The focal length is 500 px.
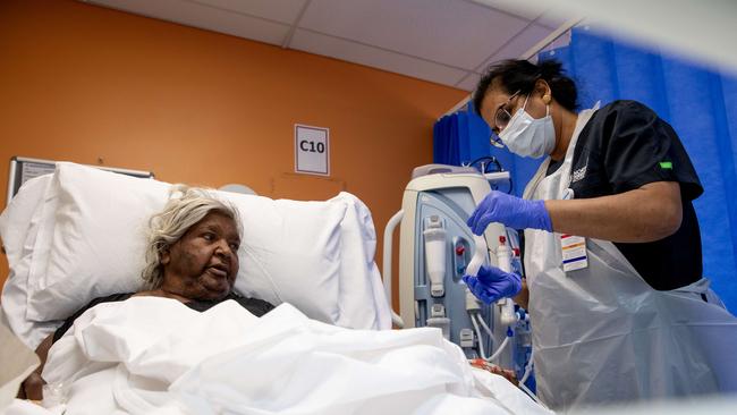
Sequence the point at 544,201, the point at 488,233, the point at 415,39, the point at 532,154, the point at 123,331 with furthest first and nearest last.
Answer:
1. the point at 415,39
2. the point at 488,233
3. the point at 532,154
4. the point at 544,201
5. the point at 123,331

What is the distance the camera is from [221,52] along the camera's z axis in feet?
8.70

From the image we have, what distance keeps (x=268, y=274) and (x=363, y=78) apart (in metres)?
1.80

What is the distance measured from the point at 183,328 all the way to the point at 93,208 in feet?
2.36

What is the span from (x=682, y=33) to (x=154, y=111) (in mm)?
2558

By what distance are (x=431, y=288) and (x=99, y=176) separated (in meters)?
1.14

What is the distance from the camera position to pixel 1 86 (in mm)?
2174

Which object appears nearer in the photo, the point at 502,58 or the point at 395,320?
the point at 395,320

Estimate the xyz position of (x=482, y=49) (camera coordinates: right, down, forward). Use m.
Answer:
(0.65, -0.91, 2.84)

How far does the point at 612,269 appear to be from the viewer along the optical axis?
3.87ft

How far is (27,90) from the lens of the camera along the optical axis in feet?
7.28

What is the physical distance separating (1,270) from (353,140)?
1.79m

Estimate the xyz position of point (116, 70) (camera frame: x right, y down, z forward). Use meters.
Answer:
(-1.22, -0.66, 2.40)

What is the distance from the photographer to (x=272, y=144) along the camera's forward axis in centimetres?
267

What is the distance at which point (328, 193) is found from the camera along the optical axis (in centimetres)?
273

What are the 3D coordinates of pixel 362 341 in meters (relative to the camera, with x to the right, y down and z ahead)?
(-0.01, 0.19, 0.70)

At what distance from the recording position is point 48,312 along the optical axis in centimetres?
131

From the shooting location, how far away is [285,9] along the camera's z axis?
2.48m

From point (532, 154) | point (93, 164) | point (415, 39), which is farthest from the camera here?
point (415, 39)

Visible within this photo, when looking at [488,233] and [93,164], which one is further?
[93,164]

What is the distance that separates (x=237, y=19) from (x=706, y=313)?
2364 mm

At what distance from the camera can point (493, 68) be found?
1521 mm
